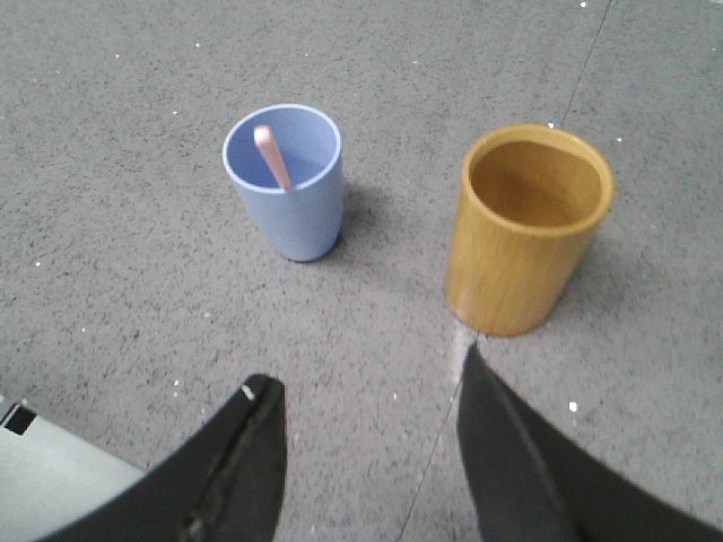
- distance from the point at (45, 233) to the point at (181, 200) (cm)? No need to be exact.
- 11 cm
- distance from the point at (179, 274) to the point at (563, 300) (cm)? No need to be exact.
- 30 cm
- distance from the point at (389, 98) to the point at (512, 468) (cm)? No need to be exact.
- 49 cm
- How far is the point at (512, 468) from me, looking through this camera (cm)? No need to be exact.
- 8 cm
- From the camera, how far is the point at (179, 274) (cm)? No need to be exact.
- 44 cm
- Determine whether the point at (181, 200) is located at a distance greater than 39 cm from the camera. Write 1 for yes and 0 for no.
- 1
